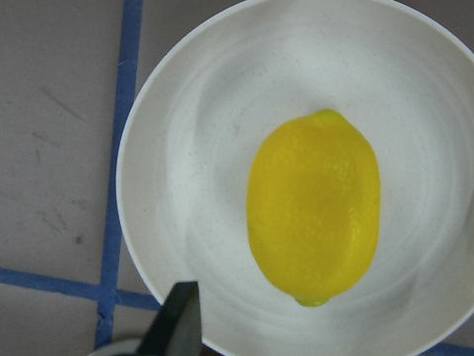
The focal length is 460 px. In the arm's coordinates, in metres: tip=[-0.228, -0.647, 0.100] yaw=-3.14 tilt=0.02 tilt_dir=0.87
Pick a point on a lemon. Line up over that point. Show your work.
Lemon: at (313, 206)
Going straight down, the gripper lands at: (333, 254)
Offset right in the image ≈ -0.008 m
Offset up in the image ≈ 0.020 m
Image right, in the arm's axes = (cos(yaw), sin(yaw)) = (cos(-3.14), sin(-3.14)) = (-1.000, -0.002)
Image up, in the arm's axes = (-sin(yaw), cos(yaw)) = (0.002, -1.000)
Move = offset right × image right + offset up × image up = -0.008 × (-1.000, -0.002) + 0.020 × (0.002, -1.000) = (0.008, -0.020) m
Target = tip + move = (-0.228, -0.647) + (0.008, -0.020) = (-0.220, -0.667) m
Length of the move = √(0.008² + (-0.020)²) = 0.022 m
Lined up before moving (within 0.02 m)? 0.022 ≥ 0.02, so no
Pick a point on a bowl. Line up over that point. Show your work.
Bowl: at (286, 55)
Going straight down, the gripper lands at: (333, 254)
Offset right in the image ≈ -0.020 m
Offset up in the image ≈ 0.083 m
Image right, in the arm's axes = (cos(yaw), sin(yaw)) = (cos(-3.14), sin(-3.14)) = (-1.000, -0.002)
Image up, in the arm's axes = (-sin(yaw), cos(yaw)) = (0.002, -1.000)
Move = offset right × image right + offset up × image up = -0.020 × (-1.000, -0.002) + 0.083 × (0.002, -1.000) = (0.020, -0.083) m
Target = tip + move = (-0.228, -0.647) + (0.020, -0.083) = (-0.208, -0.730) m
Length of the move = √(0.020² + (-0.083)²) = 0.085 m
Lined up before moving (within 0.02 m)? 0.085 ≥ 0.02, so no
